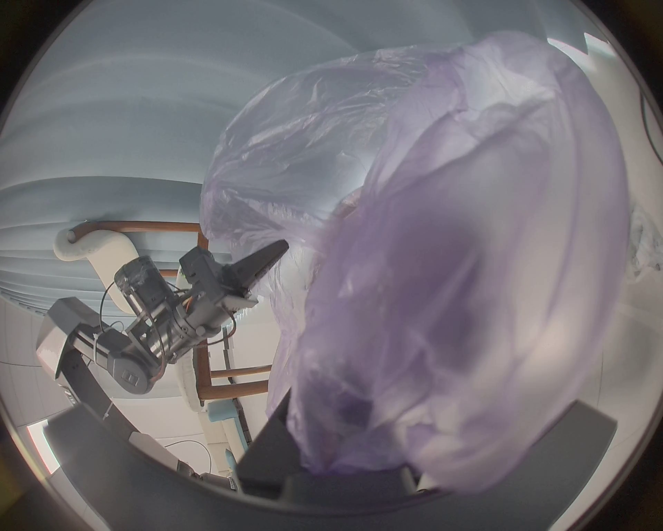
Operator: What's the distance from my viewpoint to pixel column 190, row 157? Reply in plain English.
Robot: About 217 mm from the camera.
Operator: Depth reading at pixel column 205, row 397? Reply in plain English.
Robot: It's 243 mm away.
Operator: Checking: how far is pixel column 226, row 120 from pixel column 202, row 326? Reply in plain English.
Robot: The distance is about 322 mm.
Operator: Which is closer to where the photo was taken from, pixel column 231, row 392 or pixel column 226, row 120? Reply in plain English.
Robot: Pixel column 226, row 120, it seems.
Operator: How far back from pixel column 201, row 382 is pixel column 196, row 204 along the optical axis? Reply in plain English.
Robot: About 79 mm further away.
